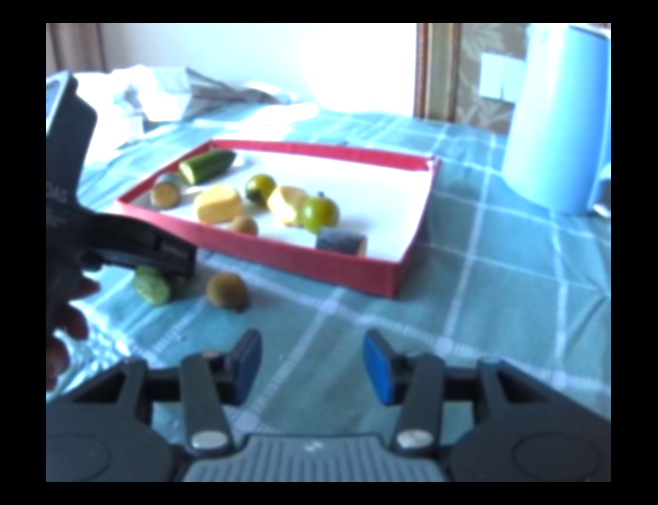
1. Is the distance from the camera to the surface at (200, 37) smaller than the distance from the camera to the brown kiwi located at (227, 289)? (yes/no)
No.
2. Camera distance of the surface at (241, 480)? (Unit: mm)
46mm.
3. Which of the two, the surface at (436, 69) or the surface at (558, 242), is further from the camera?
The surface at (436, 69).
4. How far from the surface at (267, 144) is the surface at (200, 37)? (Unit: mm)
742mm.
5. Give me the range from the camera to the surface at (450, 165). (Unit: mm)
453mm.
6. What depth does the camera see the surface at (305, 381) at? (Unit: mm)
210mm.
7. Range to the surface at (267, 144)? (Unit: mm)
443mm.
